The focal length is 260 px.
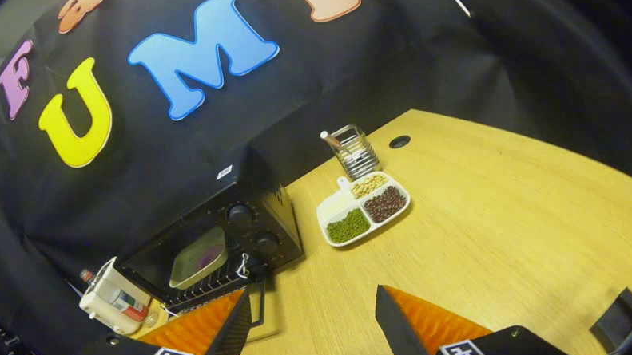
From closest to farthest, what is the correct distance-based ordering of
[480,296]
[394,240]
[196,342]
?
[196,342] → [480,296] → [394,240]

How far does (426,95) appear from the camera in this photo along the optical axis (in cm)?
65.8

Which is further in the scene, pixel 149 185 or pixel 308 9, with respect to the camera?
pixel 149 185

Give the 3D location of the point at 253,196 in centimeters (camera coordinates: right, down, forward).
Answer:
(-8.9, 3.1, 35.6)

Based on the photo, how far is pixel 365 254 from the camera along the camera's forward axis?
0.349 metres

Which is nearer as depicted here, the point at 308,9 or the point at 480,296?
the point at 480,296

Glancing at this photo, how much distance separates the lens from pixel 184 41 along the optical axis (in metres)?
0.502

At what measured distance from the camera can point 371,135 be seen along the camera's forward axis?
2.234 ft

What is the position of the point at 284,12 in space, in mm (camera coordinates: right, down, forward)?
(-76, -480, 521)

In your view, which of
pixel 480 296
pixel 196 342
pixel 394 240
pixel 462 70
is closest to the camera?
pixel 196 342

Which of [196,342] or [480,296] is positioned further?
[480,296]

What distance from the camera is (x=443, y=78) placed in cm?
62.3

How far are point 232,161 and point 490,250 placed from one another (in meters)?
0.436

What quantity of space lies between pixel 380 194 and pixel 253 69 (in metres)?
0.444

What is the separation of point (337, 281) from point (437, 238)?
0.152 meters

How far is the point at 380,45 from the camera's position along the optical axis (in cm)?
58.6

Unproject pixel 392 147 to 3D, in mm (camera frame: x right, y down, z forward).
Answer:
(176, -80, 565)

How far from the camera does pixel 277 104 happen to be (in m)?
0.607

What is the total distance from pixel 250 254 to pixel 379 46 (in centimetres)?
63.7

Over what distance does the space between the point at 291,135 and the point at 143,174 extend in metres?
0.444

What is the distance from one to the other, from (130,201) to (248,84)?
0.534 meters

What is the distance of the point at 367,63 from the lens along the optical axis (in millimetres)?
601

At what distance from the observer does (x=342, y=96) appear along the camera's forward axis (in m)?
0.627
